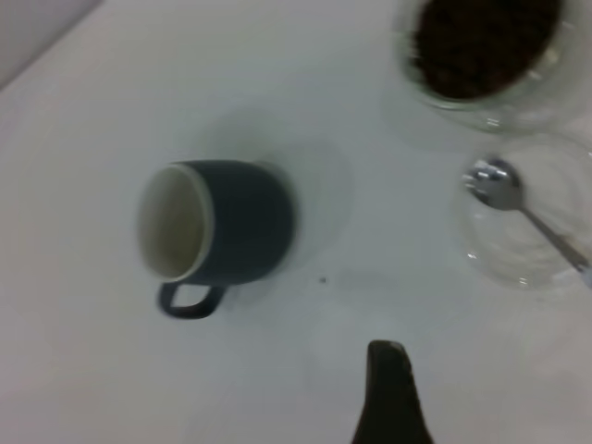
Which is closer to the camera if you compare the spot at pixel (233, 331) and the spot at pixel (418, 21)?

spot at pixel (418, 21)

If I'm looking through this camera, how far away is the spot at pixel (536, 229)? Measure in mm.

314

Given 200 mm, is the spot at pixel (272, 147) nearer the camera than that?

no

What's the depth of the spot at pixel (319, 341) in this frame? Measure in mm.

402

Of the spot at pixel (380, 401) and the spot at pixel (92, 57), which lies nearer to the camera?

spot at pixel (380, 401)

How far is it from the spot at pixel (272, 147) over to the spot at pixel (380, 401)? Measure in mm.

344

